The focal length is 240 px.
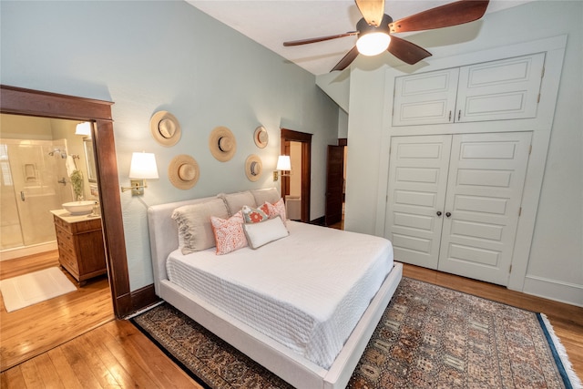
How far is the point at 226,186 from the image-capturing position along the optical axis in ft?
10.5

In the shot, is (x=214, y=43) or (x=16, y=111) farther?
(x=214, y=43)

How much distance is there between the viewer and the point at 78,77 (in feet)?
6.20

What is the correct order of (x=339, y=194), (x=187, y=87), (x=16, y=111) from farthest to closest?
(x=339, y=194) > (x=187, y=87) > (x=16, y=111)

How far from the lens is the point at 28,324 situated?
218 cm

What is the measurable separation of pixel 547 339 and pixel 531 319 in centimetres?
29

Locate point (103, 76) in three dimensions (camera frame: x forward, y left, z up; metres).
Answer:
(2.02, 1.60, 1.01)

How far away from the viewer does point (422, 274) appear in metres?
3.19

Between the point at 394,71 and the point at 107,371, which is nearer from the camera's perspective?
the point at 107,371

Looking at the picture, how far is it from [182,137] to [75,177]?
207 centimetres

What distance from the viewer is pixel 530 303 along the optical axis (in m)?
2.56

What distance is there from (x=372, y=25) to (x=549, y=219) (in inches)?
110

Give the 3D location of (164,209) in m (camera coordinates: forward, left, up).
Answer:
(2.40, 1.29, -0.16)

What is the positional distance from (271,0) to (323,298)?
9.37ft

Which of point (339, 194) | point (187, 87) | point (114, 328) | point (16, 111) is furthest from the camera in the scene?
point (339, 194)

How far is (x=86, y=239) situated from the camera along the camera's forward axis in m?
2.80

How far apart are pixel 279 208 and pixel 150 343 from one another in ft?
5.99

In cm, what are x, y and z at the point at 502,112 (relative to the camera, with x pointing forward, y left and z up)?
(268, -238, 93)

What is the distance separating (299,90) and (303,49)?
796mm

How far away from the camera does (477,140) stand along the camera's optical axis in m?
2.85

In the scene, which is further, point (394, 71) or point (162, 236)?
point (394, 71)

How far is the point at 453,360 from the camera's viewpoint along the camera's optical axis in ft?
5.97

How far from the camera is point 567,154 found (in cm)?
243
